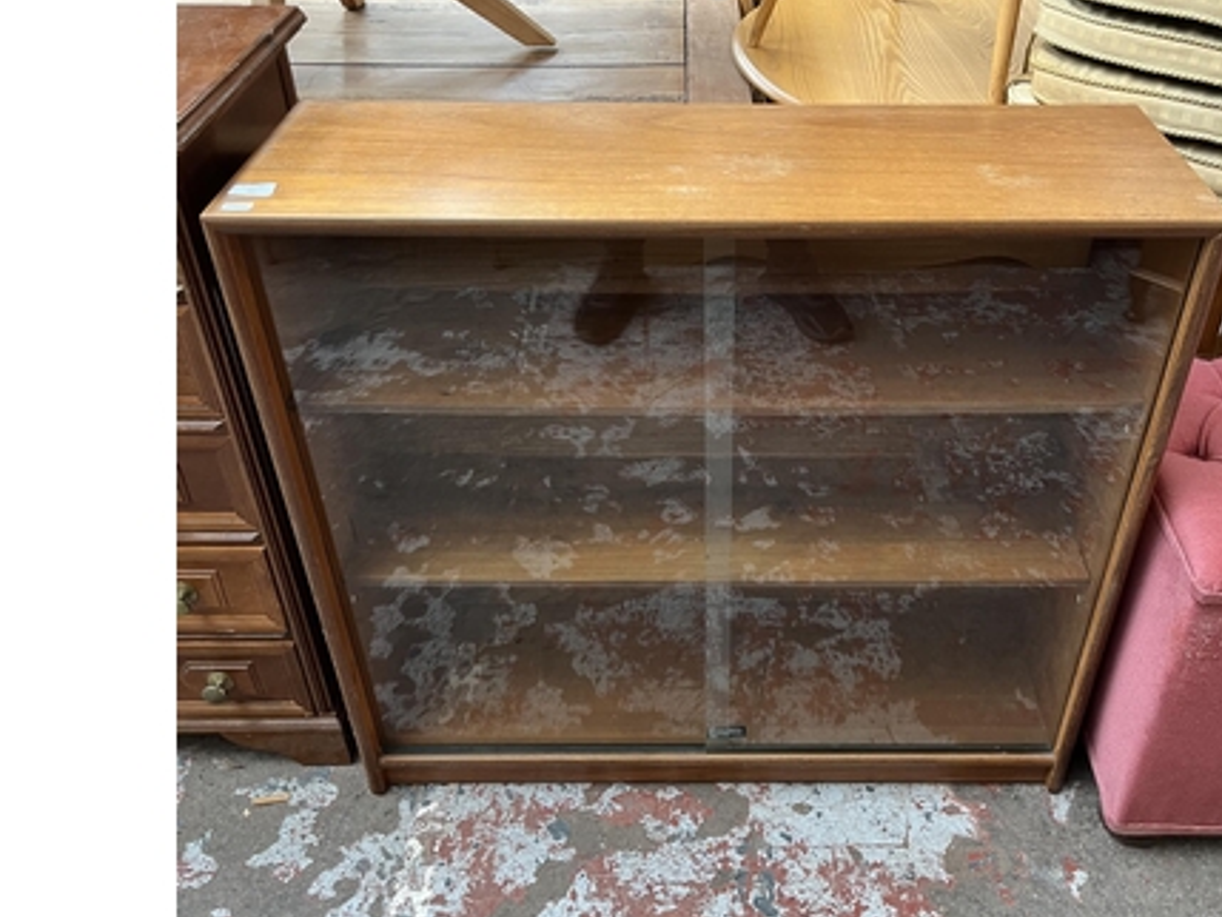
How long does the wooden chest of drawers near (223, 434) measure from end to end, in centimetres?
That's around 93.3 centimetres.
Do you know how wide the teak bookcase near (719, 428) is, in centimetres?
Just about 111.3 centimetres.
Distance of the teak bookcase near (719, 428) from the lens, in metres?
Its depth is about 1.831 metres.
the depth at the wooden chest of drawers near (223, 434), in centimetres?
Around 175.3 centimetres.
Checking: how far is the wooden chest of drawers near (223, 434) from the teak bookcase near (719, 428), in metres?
Around 0.605 metres, point to point.
